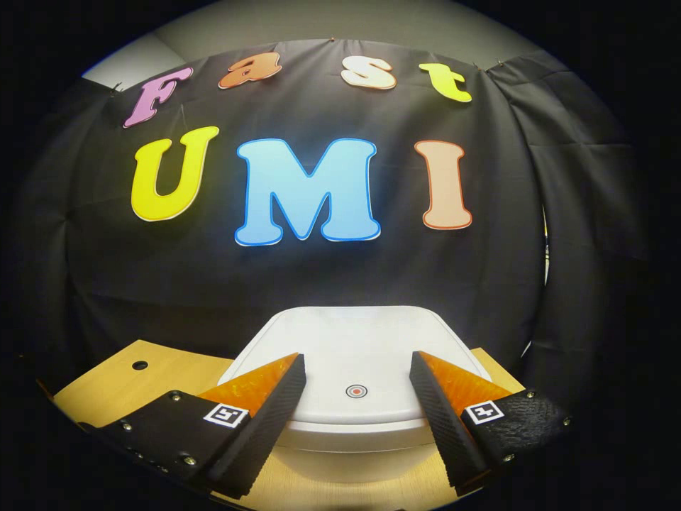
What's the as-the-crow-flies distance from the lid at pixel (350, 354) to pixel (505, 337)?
Close to 76.1 centimetres.

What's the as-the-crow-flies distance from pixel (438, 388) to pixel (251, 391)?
Close to 9.9 centimetres.

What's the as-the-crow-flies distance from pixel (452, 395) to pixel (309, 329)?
Close to 17.3 centimetres.

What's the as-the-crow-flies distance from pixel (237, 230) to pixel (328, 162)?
Close to 28.2 centimetres.

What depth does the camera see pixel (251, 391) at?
The depth is 9.1 centimetres.

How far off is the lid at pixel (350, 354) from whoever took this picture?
18.1 centimetres, roughly.

